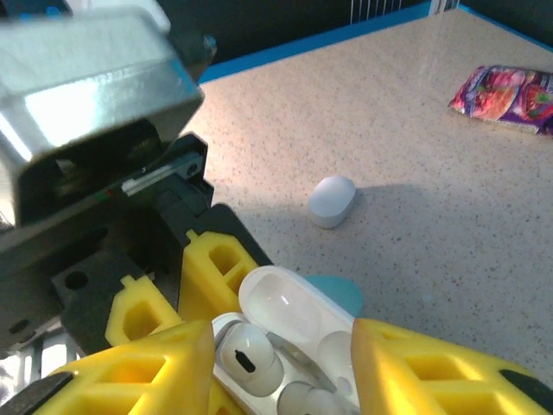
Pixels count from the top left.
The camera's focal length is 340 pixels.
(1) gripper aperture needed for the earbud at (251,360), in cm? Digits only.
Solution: 1.5
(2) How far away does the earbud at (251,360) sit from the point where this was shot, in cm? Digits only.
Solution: 10.2
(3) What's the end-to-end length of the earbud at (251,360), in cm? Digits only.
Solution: 2.2
